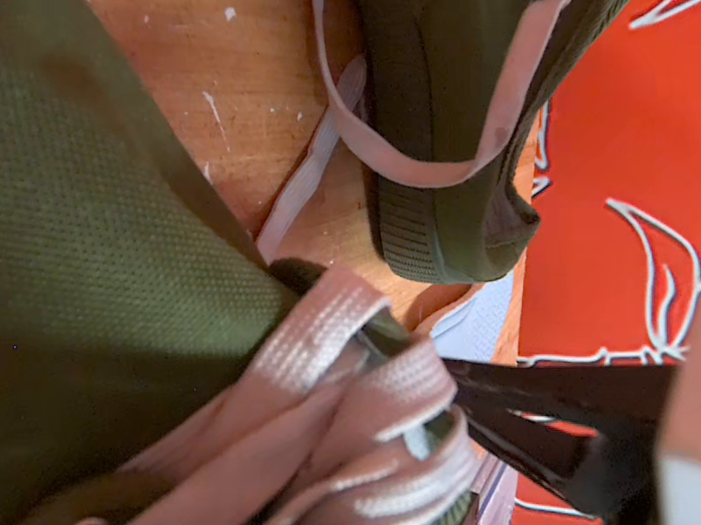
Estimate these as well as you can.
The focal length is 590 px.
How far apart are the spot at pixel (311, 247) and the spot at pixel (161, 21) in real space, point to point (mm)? Just about 104 mm.
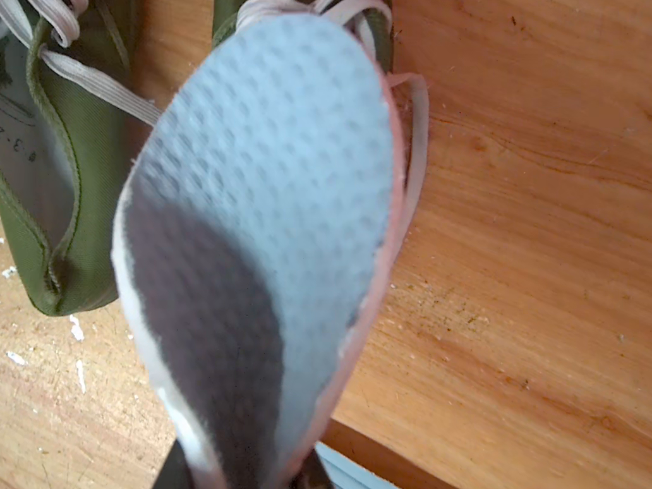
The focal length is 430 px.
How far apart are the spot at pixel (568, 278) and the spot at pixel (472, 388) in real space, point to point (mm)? Just about 80 mm.
